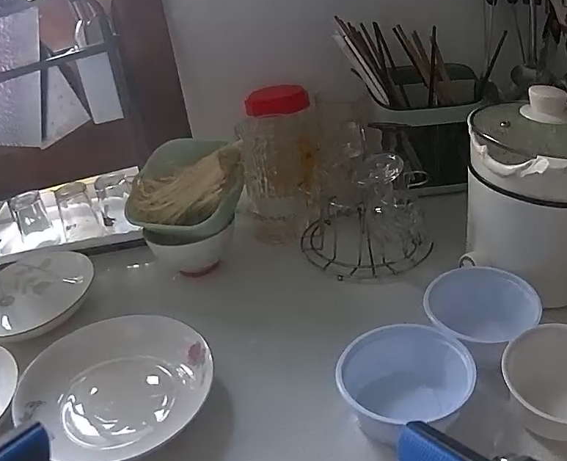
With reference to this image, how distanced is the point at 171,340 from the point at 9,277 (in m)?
0.307

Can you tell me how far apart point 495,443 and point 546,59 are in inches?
21.65

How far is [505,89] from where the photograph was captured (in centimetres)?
77.8

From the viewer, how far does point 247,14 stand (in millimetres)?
758

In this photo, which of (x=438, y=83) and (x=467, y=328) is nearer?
(x=467, y=328)

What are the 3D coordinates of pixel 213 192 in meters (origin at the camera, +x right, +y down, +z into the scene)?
(-0.078, -0.043, 0.602)

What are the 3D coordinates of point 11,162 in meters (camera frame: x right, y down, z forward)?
(-0.393, -0.108, 0.719)

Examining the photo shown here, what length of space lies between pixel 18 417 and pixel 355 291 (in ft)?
1.273

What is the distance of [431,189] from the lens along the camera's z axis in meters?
0.785

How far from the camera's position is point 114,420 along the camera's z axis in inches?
18.53

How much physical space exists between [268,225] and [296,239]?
42 mm

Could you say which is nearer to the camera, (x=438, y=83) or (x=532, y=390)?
(x=532, y=390)

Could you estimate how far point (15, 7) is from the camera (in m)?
0.575

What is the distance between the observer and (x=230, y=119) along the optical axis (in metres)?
0.825

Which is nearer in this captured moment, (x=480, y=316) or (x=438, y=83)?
(x=480, y=316)

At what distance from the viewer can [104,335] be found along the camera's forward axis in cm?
54.5

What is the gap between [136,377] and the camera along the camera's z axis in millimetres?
519

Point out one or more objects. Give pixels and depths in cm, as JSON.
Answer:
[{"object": "white electric pot", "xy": [543, 195], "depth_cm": 48.0}, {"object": "rose-patterned plate", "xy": [114, 390], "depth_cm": 50.5}, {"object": "white bowl", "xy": [565, 380], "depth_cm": 44.8}]
